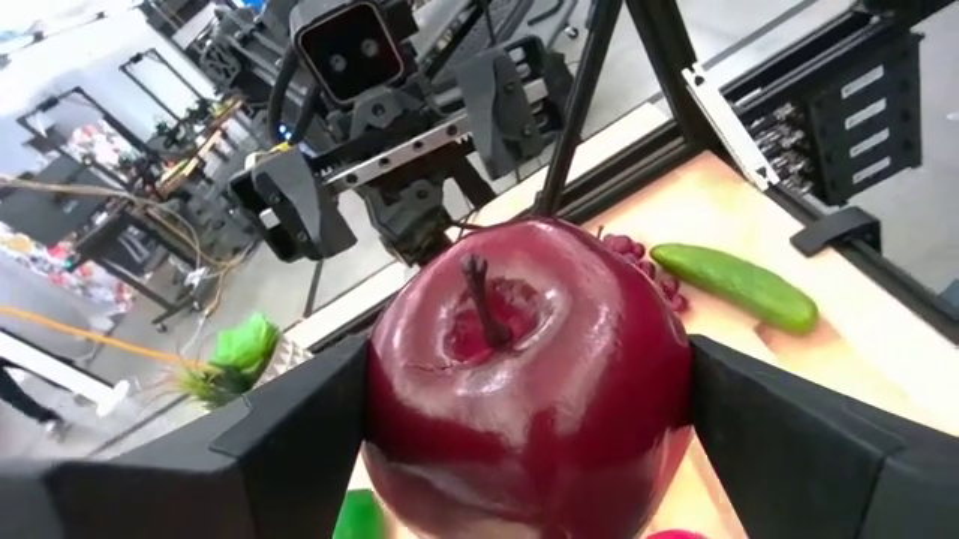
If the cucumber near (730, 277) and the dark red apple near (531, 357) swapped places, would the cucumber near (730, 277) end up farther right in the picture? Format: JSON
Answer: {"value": "no"}
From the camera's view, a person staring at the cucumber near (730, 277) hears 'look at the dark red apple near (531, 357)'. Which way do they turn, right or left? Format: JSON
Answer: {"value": "left"}
